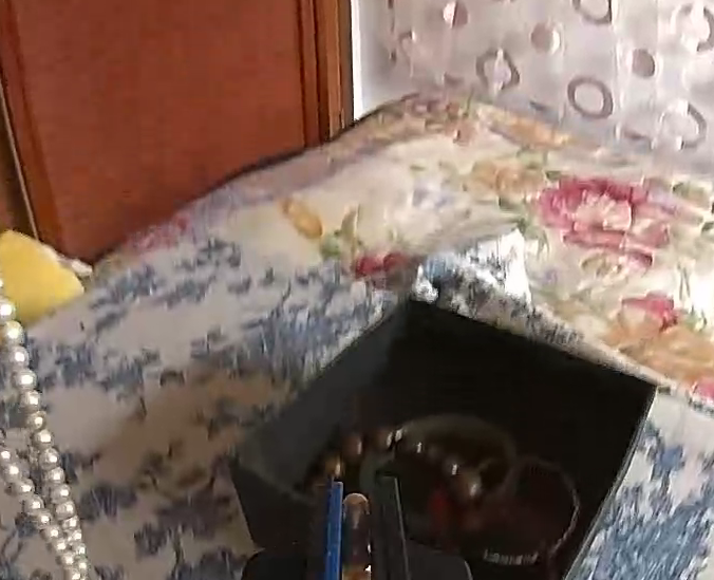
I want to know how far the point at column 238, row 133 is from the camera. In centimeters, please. I'd say 126.5cm.
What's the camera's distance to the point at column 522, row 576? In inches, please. 8.6in.
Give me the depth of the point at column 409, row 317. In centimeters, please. Depth: 31.1cm.
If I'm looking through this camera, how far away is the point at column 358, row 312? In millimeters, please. Somewhere near 402mm.
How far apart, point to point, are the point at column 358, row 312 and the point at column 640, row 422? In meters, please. I'd say 0.203m.
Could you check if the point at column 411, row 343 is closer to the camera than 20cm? no
